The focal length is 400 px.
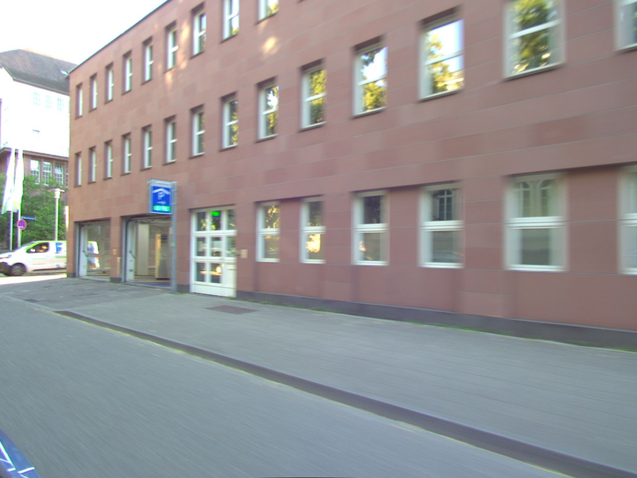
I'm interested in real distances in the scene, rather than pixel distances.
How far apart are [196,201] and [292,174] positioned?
12.5ft

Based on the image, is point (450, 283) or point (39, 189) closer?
point (450, 283)

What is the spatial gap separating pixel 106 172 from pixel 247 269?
943cm

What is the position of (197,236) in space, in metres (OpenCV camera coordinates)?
(-3.67, -0.08, 11.97)

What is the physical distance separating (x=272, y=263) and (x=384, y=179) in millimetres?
3602

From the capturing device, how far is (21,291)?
13.8 m

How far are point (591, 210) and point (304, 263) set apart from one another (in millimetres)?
5488

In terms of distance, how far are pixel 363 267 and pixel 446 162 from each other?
8.44 ft

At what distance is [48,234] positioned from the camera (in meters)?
28.5

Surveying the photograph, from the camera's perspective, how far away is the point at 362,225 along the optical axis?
835 cm

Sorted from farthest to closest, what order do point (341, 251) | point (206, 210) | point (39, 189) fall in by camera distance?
point (39, 189), point (206, 210), point (341, 251)

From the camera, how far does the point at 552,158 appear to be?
6.03 metres

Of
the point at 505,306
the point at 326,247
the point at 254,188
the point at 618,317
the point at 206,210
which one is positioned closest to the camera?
the point at 618,317

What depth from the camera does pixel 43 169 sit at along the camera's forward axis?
116 feet

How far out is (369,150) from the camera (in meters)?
8.06

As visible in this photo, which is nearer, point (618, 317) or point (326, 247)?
point (618, 317)

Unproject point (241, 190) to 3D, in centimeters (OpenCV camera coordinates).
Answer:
(-205, -124, 1046)

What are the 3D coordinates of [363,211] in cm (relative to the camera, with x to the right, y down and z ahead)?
(97, -57, 856)

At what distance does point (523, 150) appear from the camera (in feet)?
20.6

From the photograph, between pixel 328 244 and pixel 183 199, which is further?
pixel 183 199

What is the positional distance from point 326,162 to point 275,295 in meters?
3.35

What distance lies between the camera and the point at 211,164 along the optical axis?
1127 centimetres

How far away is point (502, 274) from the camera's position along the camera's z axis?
6.46 m
